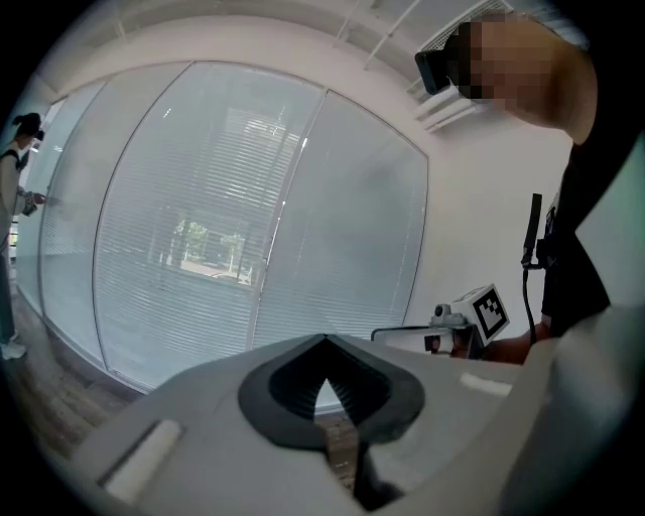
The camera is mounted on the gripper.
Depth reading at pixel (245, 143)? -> 61.1 centimetres
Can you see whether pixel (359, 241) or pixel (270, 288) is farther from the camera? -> pixel (359, 241)
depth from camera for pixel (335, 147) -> 77.6 centimetres
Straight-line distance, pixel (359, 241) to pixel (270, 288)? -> 54.3 centimetres
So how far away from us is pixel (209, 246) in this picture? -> 59.4 centimetres
